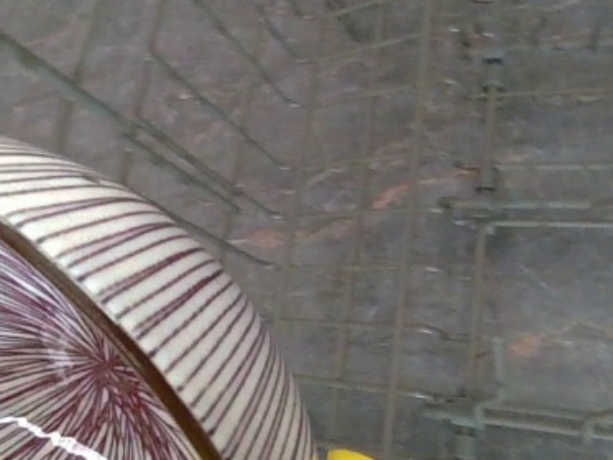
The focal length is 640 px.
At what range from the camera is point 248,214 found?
1.351ft

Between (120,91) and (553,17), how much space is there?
30.7 centimetres

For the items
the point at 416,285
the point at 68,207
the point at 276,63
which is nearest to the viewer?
the point at 68,207

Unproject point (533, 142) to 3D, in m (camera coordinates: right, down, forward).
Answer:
(0.125, -0.048, 0.355)

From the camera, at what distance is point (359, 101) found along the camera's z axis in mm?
406

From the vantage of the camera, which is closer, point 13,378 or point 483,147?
point 13,378

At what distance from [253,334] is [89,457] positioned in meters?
0.069

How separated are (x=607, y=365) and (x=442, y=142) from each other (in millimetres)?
150

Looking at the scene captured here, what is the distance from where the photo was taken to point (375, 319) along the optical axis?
1.176 ft

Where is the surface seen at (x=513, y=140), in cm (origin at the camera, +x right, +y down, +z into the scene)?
(11.5, -5.0, 35.9)

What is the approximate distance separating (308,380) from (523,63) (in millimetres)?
220

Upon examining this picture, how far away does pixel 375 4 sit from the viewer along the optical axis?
0.417 m

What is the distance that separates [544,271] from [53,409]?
0.880 feet

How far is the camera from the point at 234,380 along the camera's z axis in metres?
0.069

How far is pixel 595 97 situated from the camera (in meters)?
0.349

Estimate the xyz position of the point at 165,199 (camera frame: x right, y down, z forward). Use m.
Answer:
(-0.097, -0.021, 0.442)

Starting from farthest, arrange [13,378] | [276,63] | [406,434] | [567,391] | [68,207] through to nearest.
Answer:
1. [276,63]
2. [406,434]
3. [567,391]
4. [13,378]
5. [68,207]

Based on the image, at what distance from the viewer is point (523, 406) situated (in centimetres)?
31.5

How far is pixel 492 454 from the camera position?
0.315m

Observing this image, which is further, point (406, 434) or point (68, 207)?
point (406, 434)

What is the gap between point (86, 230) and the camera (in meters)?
0.065

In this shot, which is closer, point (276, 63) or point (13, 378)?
point (13, 378)

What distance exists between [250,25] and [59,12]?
0.194 meters
